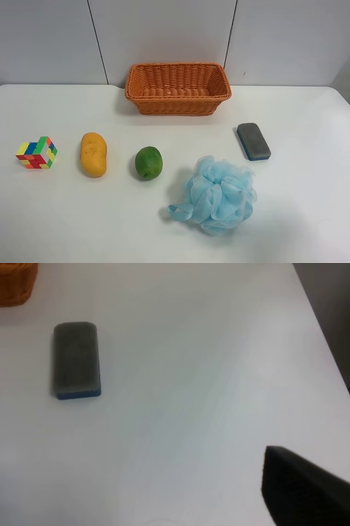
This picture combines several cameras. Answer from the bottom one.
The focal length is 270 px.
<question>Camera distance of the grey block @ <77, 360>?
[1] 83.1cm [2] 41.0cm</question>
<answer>2</answer>
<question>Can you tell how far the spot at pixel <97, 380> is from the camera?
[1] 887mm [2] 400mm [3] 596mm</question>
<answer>2</answer>
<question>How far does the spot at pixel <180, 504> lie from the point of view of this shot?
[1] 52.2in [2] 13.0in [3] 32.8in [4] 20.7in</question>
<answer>2</answer>
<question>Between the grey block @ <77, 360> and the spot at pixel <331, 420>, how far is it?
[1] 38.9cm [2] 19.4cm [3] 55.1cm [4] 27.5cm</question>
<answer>1</answer>
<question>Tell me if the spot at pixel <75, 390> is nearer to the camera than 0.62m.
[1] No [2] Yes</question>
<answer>2</answer>
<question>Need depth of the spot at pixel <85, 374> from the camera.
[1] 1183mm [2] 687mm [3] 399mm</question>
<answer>3</answer>
